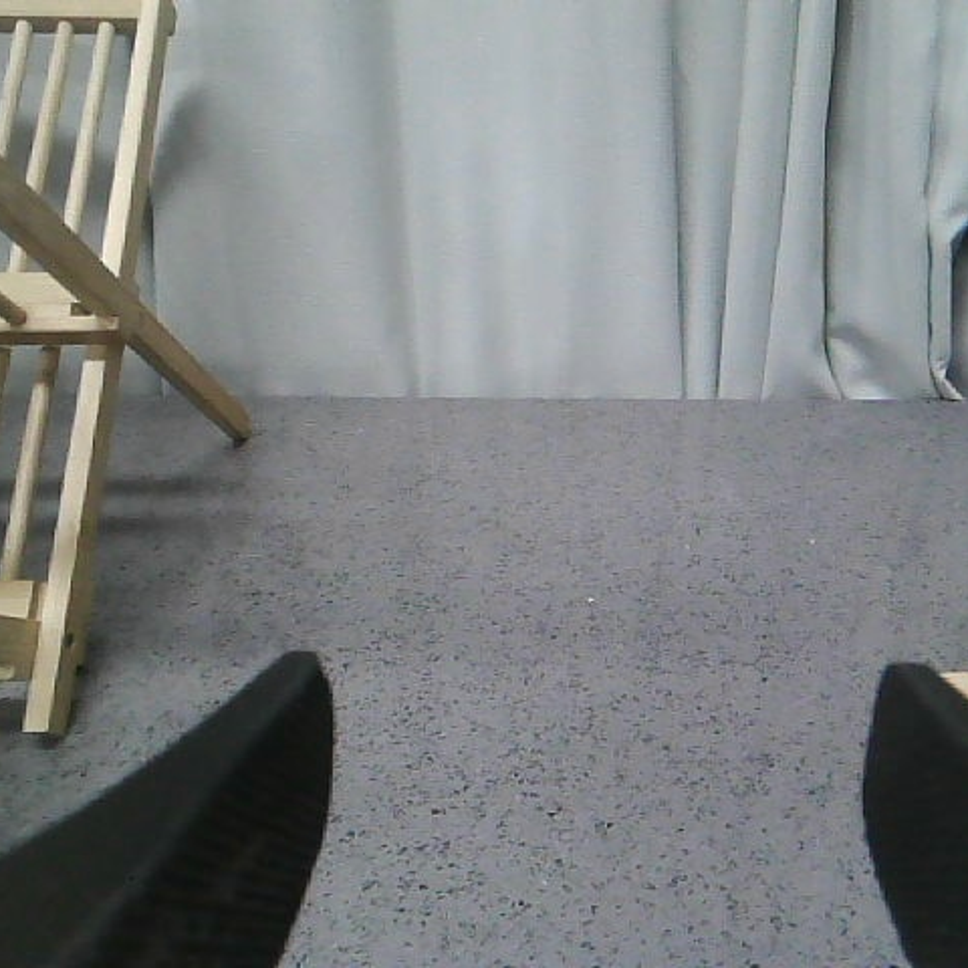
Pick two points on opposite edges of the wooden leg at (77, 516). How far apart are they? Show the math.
Real size ≈ 16.9 cm
Edge pixels: (48, 730), (101, 348)
Apparent size = sqrt((101 - 48)^2 + (730 - 348)^2) = 386 px
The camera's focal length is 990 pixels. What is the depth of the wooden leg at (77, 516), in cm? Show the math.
Depth = focal length * real size / apparent size = 990 * 16.9 / 386 = 43.3 cm
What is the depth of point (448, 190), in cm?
66.8
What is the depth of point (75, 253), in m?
0.410
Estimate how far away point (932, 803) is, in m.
0.097
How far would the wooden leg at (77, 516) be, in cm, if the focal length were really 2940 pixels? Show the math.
Depth = focal length * real size / apparent size = 2940 * 16.9 / 386 = 128.7 cm
